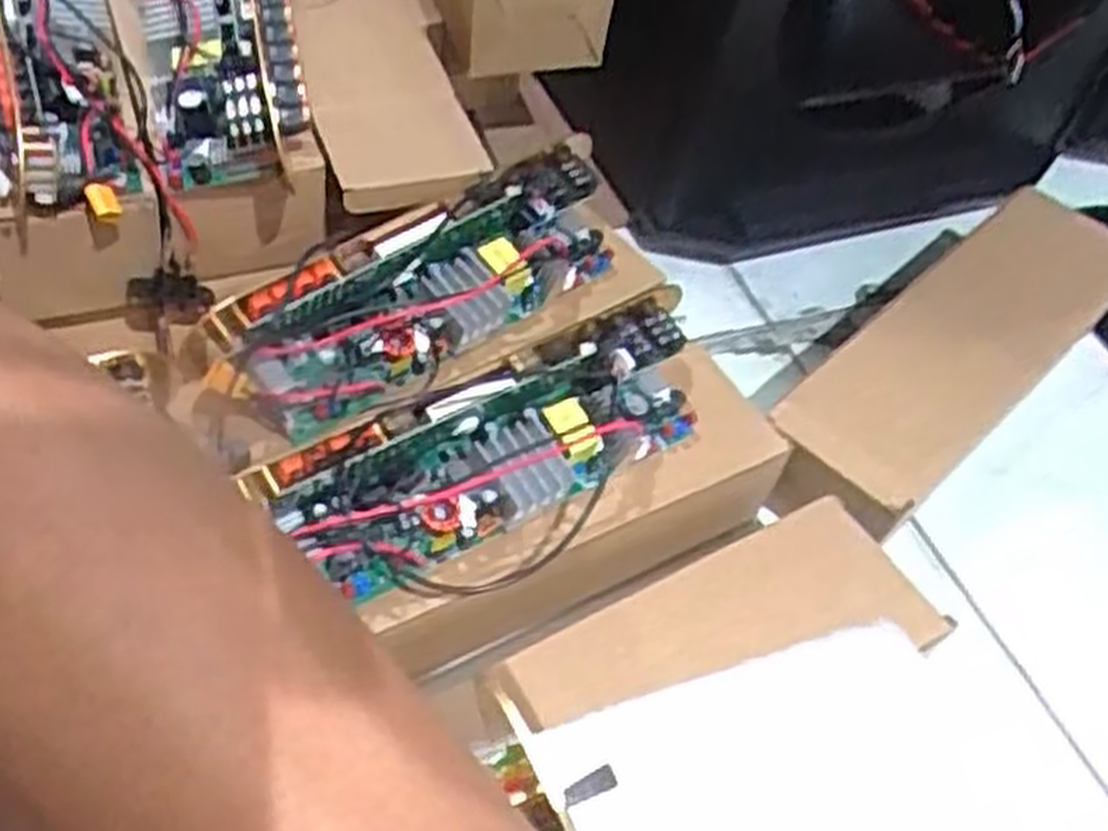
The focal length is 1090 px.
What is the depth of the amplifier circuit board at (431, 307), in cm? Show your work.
Endpoints: (212, 369), (591, 194)
Physical size ≈ 23.9 cm
Apparent size = √((591 − 212)² + (369 − 194)²) = 417 px
Depth = focal length × physical size / apparent size = 1090 × 23.9 / 417 = 62.5 cm
